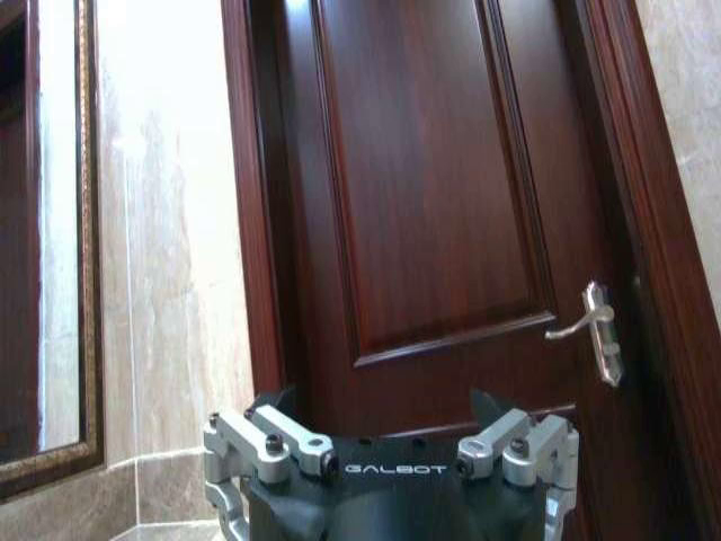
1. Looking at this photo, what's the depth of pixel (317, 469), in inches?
5.4 inches
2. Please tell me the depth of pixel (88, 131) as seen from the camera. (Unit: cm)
92.3 centimetres
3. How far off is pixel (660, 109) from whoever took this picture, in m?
0.600 metres
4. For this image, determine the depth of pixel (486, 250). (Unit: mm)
781 millimetres
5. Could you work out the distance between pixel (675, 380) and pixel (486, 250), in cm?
34.9 centimetres
